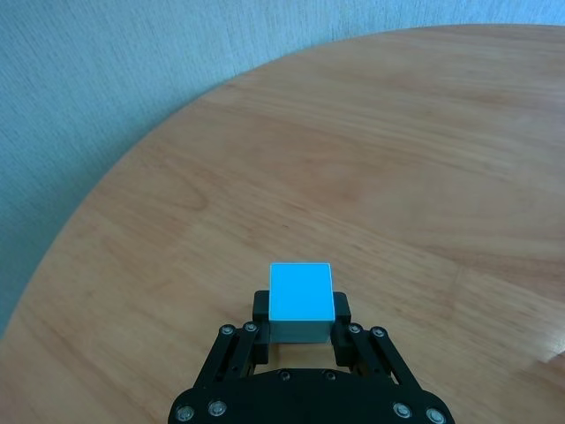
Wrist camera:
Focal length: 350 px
- distance camera to the light blue building block (cm): 16.4
- the light blue building block grip opening (cm): 3.0
